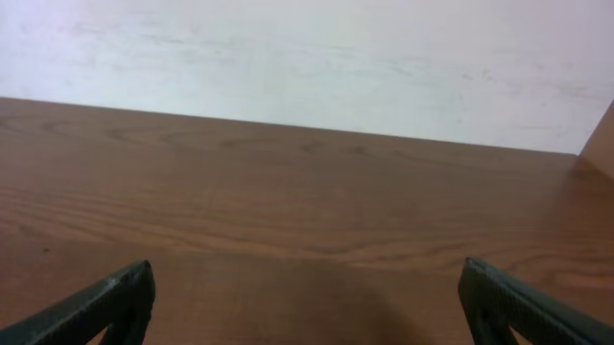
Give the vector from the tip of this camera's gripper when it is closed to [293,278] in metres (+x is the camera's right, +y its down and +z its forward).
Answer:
(-0.010, 0.068, 0.204)

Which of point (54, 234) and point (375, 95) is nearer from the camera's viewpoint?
point (54, 234)

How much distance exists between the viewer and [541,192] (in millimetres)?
478

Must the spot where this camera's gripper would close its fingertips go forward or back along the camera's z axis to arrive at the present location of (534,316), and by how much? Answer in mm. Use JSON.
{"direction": "back", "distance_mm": 30}

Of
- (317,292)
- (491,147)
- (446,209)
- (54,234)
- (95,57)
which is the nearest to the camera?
(317,292)

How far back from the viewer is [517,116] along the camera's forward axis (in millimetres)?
568

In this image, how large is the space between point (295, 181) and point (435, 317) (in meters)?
0.239

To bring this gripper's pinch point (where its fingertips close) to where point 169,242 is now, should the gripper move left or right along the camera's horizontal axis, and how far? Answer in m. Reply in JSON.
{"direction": "left", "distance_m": 0.140}

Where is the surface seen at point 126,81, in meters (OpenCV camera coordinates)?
(-0.328, -0.165, 0.570)

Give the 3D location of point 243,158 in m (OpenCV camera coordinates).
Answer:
(-0.094, -0.019, 0.483)

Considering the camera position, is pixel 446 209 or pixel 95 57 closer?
pixel 446 209

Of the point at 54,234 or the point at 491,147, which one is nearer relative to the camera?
the point at 54,234

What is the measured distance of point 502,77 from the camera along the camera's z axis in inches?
20.97

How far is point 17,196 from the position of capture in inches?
14.13

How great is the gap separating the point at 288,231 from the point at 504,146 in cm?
49.0

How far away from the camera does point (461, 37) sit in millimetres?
503

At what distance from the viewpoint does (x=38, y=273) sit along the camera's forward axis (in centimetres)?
27.5

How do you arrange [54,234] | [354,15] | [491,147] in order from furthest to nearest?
[491,147], [354,15], [54,234]

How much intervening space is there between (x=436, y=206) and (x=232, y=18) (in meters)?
0.429

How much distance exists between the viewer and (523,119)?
57.0cm

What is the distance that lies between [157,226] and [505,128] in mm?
607

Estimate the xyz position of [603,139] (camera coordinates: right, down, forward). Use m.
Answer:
(0.549, -0.058, 0.565)

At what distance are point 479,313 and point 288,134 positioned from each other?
503 mm

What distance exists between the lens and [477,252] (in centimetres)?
35.2

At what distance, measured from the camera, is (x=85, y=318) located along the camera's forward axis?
0.069 meters

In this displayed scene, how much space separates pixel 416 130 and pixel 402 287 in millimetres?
366

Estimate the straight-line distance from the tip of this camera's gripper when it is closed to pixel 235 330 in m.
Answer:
0.189
